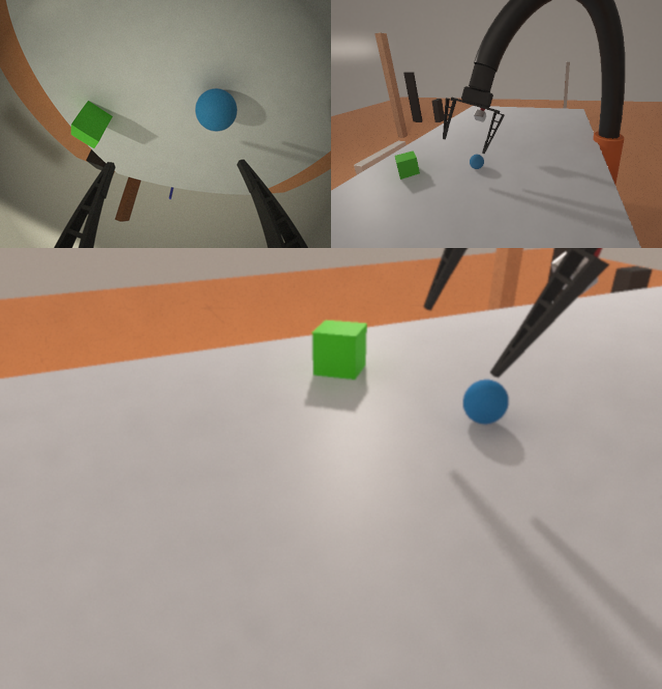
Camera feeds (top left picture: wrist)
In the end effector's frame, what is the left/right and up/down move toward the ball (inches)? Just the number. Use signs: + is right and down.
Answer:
(1.1, -1.7)
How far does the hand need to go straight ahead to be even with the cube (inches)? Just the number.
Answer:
3.0
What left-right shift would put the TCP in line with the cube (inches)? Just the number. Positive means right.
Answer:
-4.7
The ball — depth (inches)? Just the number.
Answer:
3.9
